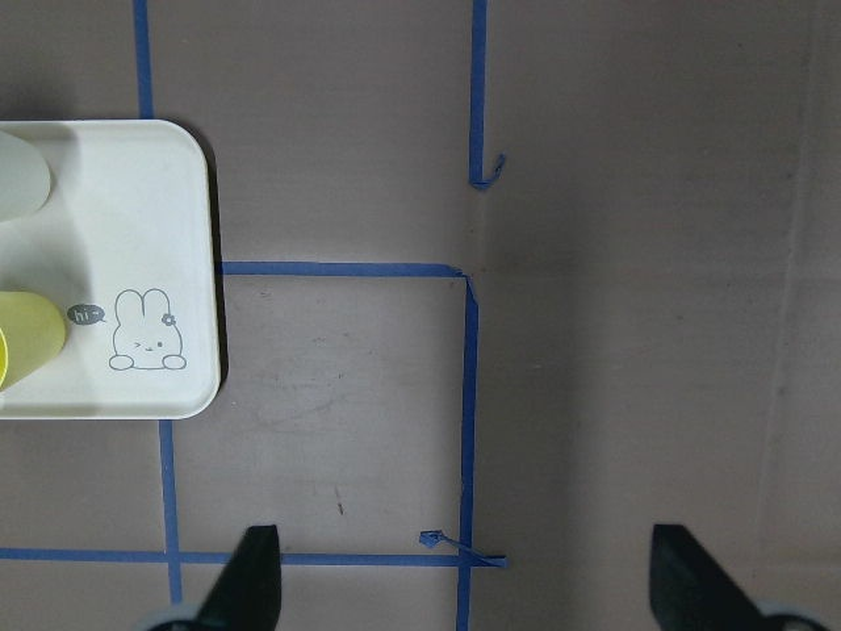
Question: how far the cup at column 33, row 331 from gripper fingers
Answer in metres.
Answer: About 0.385 m straight-line.

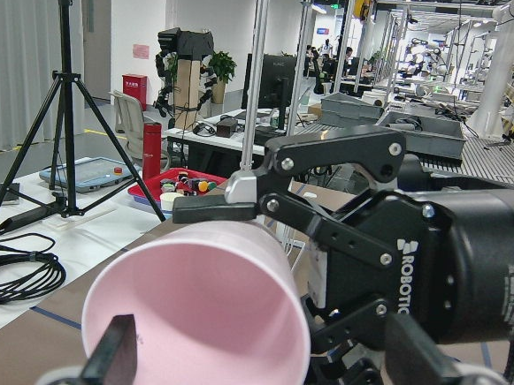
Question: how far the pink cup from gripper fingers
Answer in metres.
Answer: About 0.053 m straight-line.

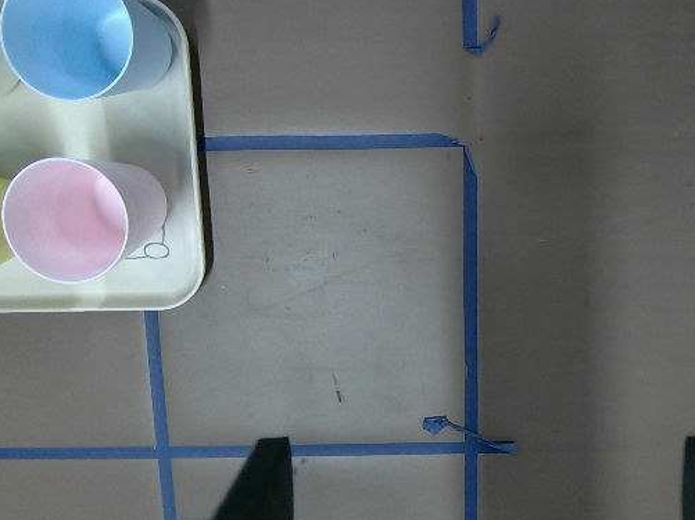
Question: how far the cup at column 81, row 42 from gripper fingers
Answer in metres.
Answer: About 0.415 m straight-line.

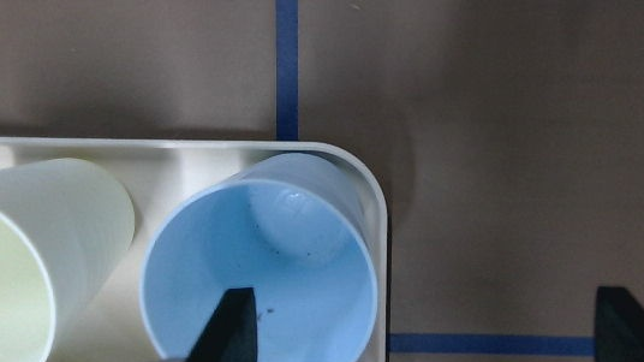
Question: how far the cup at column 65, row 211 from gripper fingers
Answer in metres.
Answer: About 0.137 m straight-line.

